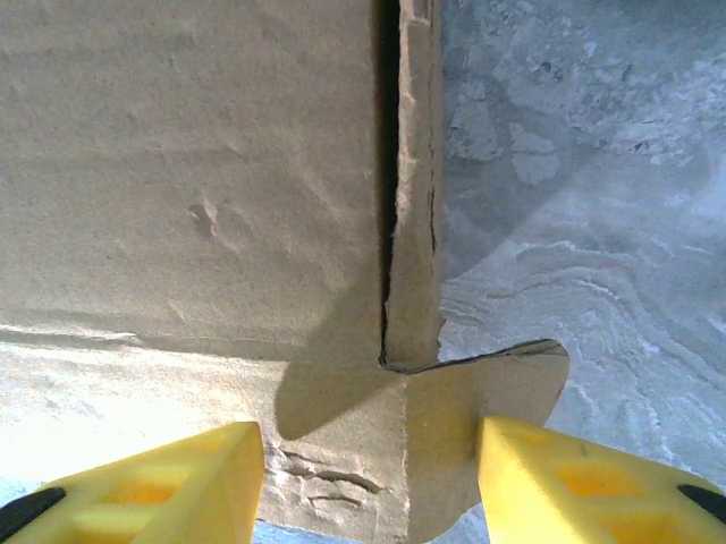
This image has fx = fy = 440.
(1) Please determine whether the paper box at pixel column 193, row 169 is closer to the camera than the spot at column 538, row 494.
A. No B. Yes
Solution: A. No
